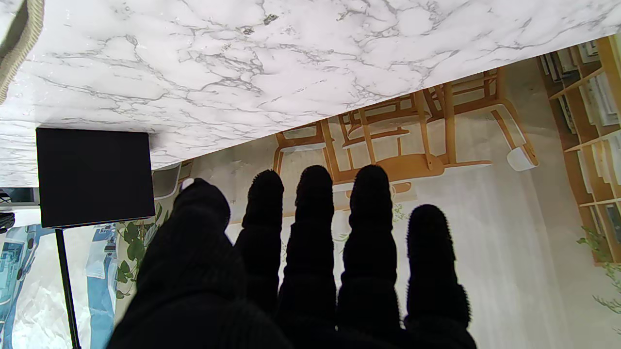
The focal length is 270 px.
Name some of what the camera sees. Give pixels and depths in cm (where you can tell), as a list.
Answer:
- box (94, 177): 40.9 cm
- woven belt (19, 43)

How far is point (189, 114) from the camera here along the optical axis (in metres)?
0.409

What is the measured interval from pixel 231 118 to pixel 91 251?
179.2 centimetres

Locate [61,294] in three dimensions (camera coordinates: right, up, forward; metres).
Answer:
(-1.646, -0.739, 1.763)

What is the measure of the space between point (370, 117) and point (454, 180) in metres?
0.236

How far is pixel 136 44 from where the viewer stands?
23.5 centimetres

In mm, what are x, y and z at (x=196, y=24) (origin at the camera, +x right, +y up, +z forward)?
(-91, 136, 222)

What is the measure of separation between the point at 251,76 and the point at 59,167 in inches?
12.72

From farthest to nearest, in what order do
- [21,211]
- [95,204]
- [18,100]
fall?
[21,211] → [95,204] → [18,100]

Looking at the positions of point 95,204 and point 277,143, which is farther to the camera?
point 277,143

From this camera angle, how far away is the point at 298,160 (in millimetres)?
697

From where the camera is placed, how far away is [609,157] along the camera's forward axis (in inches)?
19.95

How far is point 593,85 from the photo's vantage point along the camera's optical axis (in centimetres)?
52.3

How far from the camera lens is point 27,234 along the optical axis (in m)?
2.041

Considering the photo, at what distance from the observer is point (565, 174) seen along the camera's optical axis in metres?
0.524

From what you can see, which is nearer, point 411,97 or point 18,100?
point 18,100

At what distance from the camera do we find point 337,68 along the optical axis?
0.327m

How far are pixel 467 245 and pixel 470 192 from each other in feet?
0.369
